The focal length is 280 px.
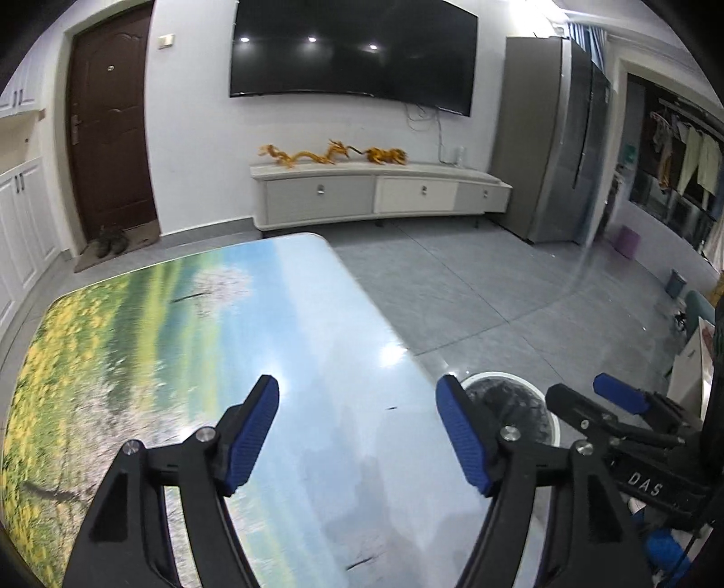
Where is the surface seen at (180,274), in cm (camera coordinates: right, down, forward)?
(-28.2, -4.9, 37.6)

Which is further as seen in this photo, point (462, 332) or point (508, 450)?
point (462, 332)

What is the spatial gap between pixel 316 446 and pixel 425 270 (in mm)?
1243

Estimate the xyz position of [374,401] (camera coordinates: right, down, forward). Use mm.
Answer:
(15, 88, 242)

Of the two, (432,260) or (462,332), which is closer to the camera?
(462,332)

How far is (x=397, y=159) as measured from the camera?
1511mm

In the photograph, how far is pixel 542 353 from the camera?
936 millimetres

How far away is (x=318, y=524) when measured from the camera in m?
0.152

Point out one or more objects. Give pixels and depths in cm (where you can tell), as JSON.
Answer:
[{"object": "landscape-print table", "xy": [181, 344], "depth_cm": 27.0}, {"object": "bin", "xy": [512, 394], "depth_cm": 48.6}, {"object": "low TV cabinet", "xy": [380, 195], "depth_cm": 146.7}, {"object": "tall grey fridge", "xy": [557, 149], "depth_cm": 134.0}, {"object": "brown door", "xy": [113, 127]}]

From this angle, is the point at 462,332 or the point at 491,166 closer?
the point at 462,332

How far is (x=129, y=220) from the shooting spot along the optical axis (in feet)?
5.225

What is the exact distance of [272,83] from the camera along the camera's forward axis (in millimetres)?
1035

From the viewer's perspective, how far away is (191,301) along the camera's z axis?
0.329 m

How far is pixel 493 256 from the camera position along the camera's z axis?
62.32 inches

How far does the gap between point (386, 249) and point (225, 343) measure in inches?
50.79

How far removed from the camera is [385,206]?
4.997 feet

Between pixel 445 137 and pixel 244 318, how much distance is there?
1982 millimetres

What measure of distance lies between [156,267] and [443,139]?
1.961 metres
